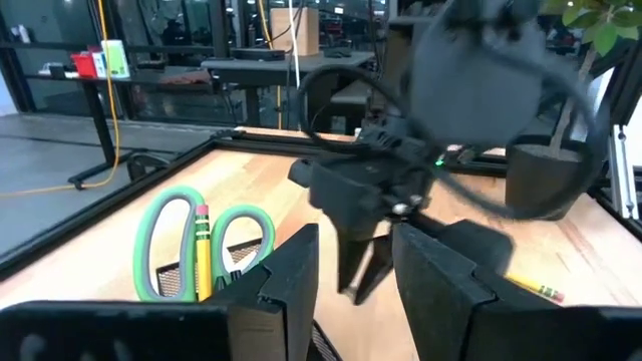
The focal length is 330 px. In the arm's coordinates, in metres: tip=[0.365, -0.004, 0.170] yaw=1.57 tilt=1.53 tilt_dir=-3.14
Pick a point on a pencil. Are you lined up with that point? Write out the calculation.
Pencil: at (203, 255)
Spot straight below the gripper: below the image
Error right in the image ≈ -0.076 m
Error up in the image ≈ 0.057 m
Image right, in the arm's axes = (cos(yaw), sin(yaw)) = (cos(1.57), sin(1.57)) = (0.001, 1.000)
Image up, in the arm's axes = (-sin(yaw), cos(yaw)) = (-1.000, 0.001)
Move = error right × image right + error up × image up = -0.076 × (0.001, 1.000) + 0.057 × (-1.000, 0.001) = (-0.057, -0.076) m
Goal = tip + move = (0.365, -0.004) + (-0.057, -0.076) = (0.308, -0.080) m
Distance to move = √((-0.057)² + (-0.076)²) = 0.095 m
Lined up (within 0.02 m)? 0.095 ≥ 0.02, so no
